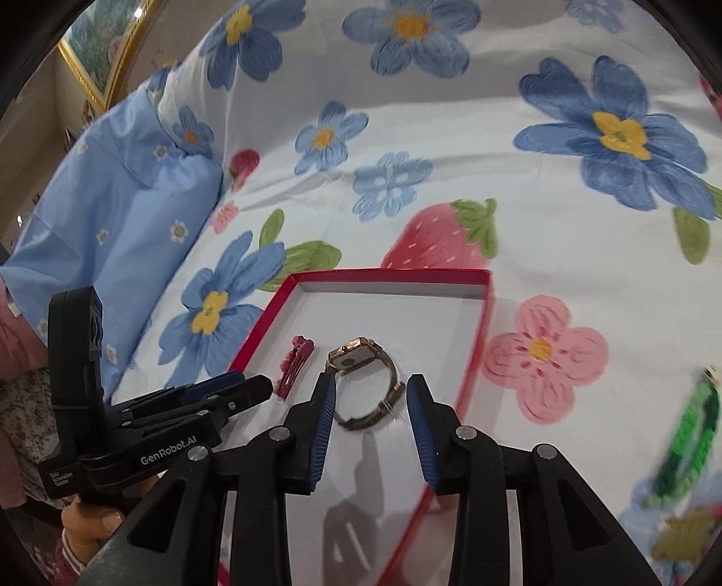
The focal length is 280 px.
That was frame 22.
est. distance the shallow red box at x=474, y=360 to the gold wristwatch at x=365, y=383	8 centimetres
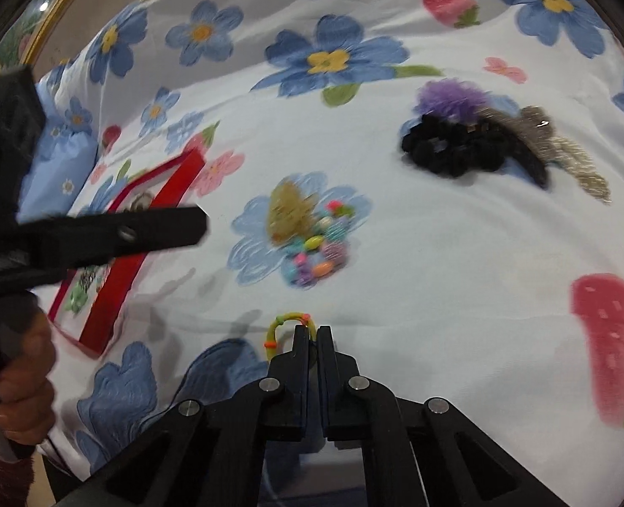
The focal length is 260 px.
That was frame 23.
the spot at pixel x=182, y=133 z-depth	45 centimetres
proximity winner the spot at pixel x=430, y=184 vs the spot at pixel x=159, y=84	The spot at pixel x=430, y=184
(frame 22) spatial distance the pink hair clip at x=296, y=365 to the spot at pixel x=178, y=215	51 centimetres
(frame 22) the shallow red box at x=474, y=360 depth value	15 centimetres
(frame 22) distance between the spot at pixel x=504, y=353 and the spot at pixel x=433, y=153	25 centimetres
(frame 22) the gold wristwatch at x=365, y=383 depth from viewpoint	20 centimetres
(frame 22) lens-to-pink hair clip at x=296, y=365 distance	24 centimetres
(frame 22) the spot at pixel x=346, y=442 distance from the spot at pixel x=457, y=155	30 centimetres
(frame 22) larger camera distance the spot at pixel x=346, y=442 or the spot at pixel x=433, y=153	The spot at pixel x=433, y=153
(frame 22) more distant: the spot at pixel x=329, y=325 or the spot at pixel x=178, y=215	The spot at pixel x=178, y=215
